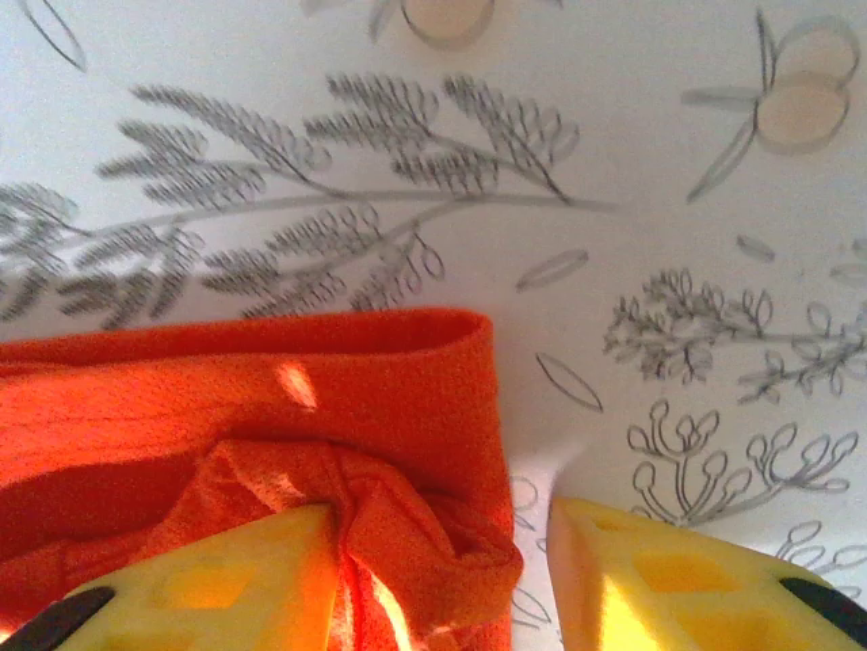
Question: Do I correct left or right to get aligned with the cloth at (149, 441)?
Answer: Left.

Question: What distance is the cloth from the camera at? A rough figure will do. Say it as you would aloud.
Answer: Nine centimetres.

